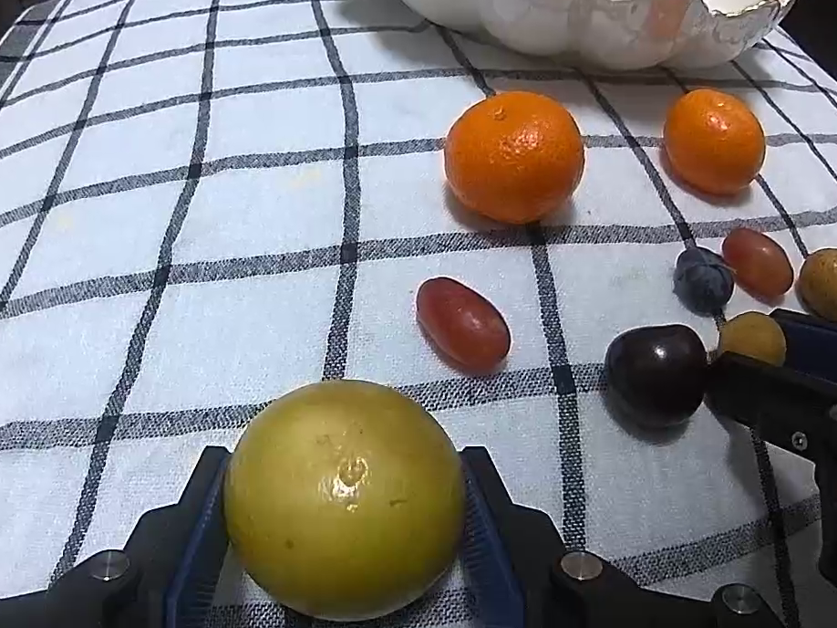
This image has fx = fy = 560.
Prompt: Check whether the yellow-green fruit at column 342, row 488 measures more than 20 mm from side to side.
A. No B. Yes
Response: B

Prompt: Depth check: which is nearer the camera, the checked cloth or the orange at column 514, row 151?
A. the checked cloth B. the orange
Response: B

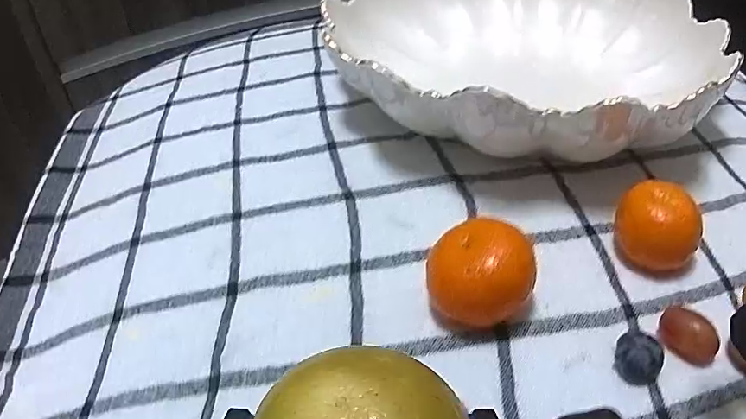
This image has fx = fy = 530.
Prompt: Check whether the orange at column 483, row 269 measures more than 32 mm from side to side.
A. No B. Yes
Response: B

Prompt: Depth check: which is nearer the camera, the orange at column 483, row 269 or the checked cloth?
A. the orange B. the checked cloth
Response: A

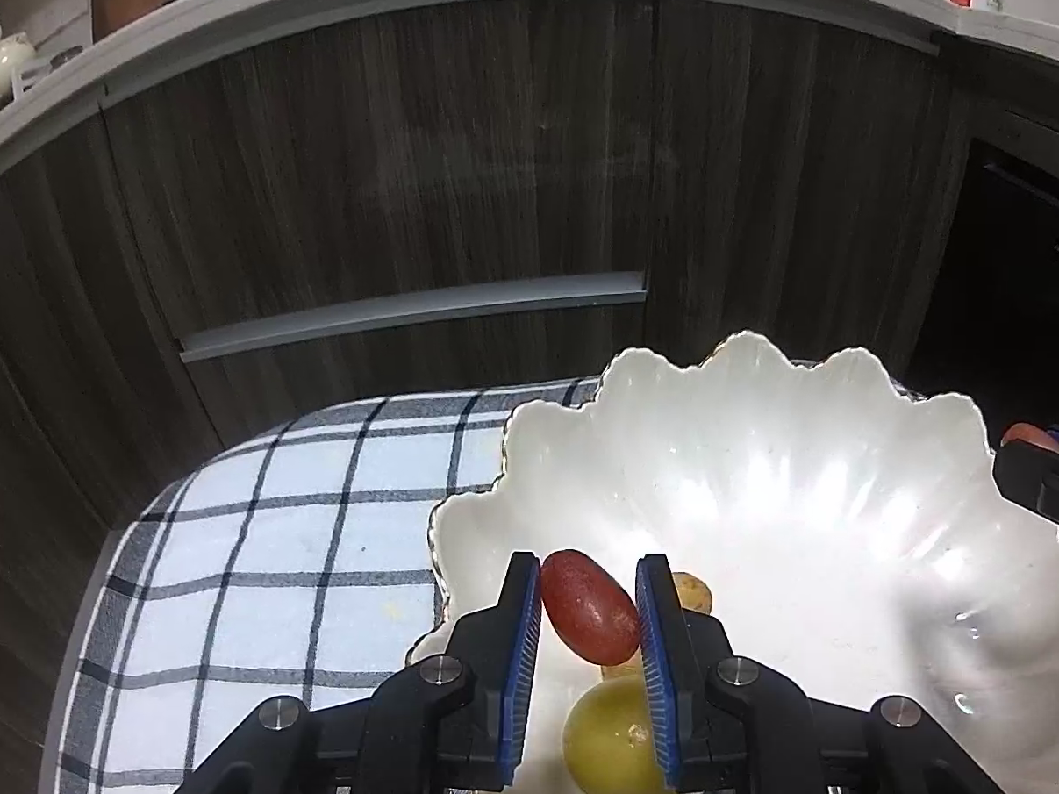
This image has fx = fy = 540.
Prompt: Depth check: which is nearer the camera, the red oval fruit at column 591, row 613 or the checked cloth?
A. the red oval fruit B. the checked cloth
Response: A

